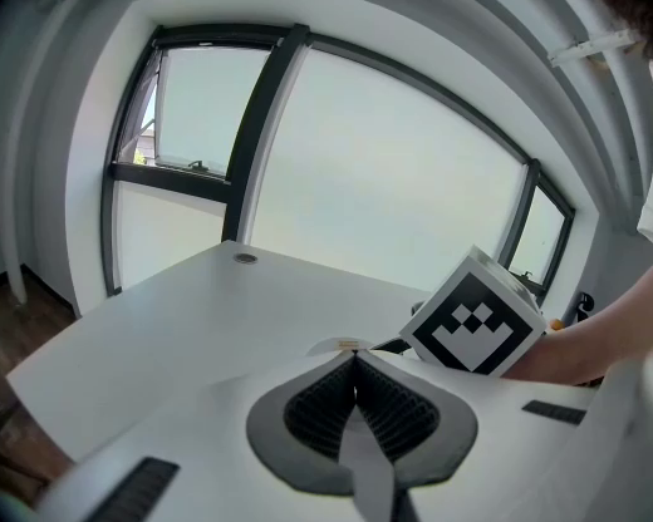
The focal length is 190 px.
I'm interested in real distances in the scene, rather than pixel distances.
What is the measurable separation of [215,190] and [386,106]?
90.9cm

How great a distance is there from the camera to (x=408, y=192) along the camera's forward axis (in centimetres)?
88.6

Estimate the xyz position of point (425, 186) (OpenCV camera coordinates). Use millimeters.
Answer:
(514, -400, 876)

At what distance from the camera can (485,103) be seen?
0.603 meters

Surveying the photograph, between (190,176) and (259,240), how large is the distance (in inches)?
17.85

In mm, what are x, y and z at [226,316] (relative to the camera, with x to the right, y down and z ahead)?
(-153, 85, 274)

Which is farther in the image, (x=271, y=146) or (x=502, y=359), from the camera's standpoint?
(x=271, y=146)

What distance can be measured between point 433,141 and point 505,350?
1.104 meters

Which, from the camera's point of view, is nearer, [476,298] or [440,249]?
[476,298]

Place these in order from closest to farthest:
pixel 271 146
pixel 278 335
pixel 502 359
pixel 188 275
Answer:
pixel 502 359, pixel 278 335, pixel 188 275, pixel 271 146

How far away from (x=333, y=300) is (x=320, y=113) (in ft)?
2.821

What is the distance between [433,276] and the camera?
3.416ft

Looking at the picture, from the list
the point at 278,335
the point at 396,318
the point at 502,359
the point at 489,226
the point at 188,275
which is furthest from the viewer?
the point at 489,226

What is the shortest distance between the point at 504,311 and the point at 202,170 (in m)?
1.325

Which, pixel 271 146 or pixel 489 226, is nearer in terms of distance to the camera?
pixel 271 146

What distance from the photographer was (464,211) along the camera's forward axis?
3.023 feet

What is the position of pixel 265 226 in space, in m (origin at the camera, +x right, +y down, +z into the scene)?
(-0.302, -0.168, 0.922)

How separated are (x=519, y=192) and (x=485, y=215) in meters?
0.376

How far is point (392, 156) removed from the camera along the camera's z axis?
828mm

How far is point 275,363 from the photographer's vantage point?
0.723ft

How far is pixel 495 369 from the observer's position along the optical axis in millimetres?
75

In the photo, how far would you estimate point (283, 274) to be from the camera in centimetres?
46.9

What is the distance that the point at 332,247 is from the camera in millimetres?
964
